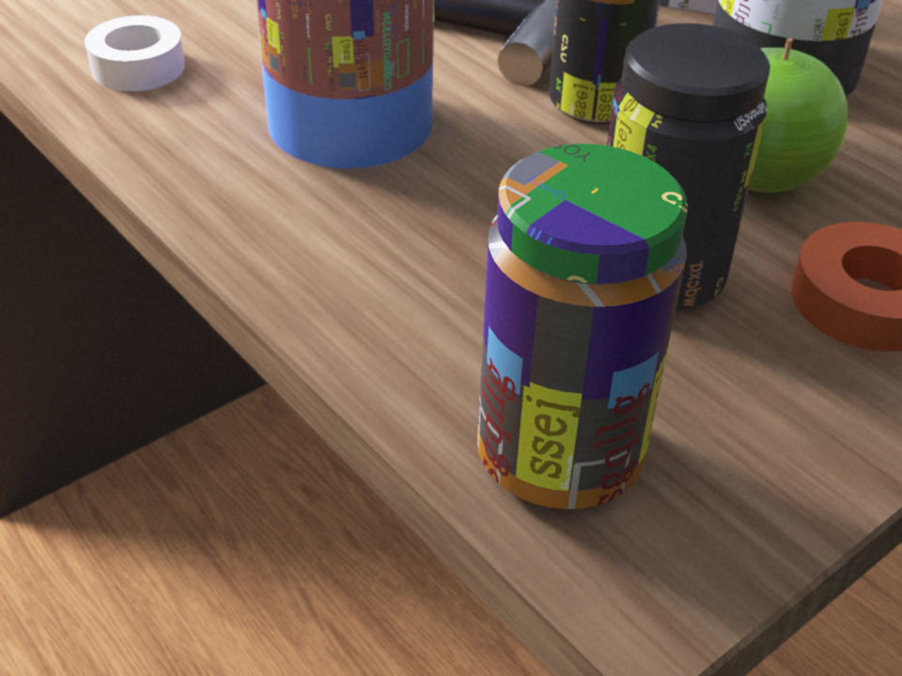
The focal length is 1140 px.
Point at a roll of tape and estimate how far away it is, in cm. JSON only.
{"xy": [136, 64], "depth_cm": 62.4}
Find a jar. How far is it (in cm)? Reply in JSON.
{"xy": [696, 133], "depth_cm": 43.8}
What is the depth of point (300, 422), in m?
1.658
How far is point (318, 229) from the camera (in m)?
0.543
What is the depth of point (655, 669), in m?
0.371
